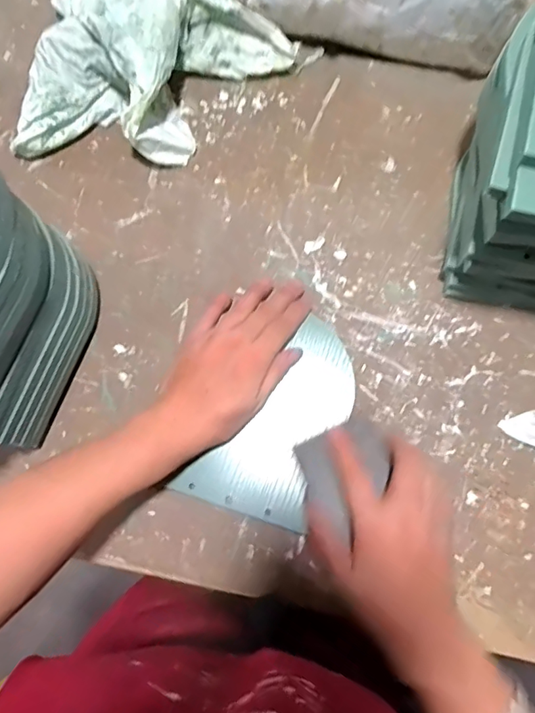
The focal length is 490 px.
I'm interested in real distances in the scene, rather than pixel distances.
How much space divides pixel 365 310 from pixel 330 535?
19.1 centimetres

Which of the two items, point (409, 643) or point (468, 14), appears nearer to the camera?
point (409, 643)

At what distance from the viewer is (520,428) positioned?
40.2cm

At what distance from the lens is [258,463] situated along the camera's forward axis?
39.7cm

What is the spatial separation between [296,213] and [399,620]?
13.27 inches

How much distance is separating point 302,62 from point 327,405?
33.4 centimetres

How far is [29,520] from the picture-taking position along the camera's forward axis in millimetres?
292

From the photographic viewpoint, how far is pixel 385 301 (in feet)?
1.419

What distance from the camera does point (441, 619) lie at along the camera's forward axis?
0.306 meters

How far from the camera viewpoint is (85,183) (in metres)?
0.468

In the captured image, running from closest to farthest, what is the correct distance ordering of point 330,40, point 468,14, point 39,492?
point 39,492
point 468,14
point 330,40

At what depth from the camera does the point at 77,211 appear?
46.0cm

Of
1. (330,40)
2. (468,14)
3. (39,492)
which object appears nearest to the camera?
(39,492)

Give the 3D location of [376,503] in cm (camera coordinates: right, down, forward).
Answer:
(7.6, 10.3, 34.3)

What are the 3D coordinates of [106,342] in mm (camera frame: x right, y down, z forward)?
(-142, -12, 436)

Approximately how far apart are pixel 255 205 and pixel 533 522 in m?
0.358

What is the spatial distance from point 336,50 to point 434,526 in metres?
0.441

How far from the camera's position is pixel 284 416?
15.87 inches

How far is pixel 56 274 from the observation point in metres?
0.362

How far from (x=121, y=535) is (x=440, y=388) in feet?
0.953

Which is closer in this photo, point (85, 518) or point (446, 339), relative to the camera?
point (85, 518)

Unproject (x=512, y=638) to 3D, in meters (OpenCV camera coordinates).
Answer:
(0.187, 0.215, 0.372)
